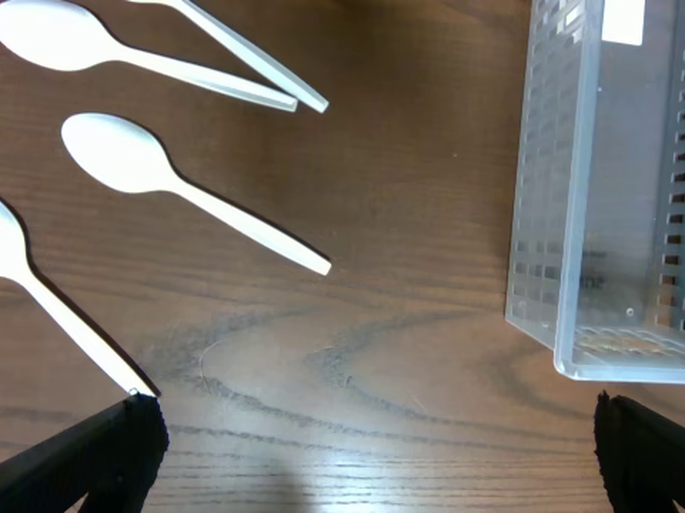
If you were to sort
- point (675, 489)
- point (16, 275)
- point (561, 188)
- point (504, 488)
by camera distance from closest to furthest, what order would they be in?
point (675, 489)
point (561, 188)
point (16, 275)
point (504, 488)

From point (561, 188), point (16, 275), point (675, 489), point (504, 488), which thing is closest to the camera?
point (675, 489)

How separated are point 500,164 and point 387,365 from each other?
0.479 ft

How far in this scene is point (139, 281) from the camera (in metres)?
0.274

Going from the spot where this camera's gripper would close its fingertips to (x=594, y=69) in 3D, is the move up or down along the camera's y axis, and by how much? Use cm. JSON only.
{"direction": "up", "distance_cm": 12.1}

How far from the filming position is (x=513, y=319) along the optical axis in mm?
283

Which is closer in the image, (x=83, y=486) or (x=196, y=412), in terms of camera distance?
(x=83, y=486)

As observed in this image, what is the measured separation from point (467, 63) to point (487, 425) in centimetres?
23.2

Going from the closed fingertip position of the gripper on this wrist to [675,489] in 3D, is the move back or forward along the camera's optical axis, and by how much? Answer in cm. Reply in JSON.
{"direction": "back", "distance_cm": 2.7}

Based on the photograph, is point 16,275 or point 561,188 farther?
point 16,275

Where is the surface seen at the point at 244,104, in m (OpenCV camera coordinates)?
(-0.056, -0.089, 0.274)

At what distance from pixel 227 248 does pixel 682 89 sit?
0.307 metres

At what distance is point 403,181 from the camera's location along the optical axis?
11.19 inches

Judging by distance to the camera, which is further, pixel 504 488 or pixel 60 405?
pixel 504 488

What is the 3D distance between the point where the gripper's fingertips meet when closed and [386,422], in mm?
208

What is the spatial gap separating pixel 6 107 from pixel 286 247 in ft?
0.554

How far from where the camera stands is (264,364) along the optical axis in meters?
0.282

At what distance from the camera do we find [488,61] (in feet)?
0.937

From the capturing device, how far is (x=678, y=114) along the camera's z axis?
28.6 centimetres

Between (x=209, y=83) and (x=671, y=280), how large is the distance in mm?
314

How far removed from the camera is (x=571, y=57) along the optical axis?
0.731ft

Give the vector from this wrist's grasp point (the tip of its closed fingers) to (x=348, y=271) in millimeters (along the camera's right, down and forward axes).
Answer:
(-1, -25, 189)

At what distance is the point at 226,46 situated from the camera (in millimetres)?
272

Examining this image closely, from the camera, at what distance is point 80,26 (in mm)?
265

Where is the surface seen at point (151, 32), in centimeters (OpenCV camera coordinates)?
(-10.7, -12.7, 26.9)

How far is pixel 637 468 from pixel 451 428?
22.9 centimetres

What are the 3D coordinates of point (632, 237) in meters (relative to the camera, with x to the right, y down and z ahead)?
(0.196, -0.013, 0.298)
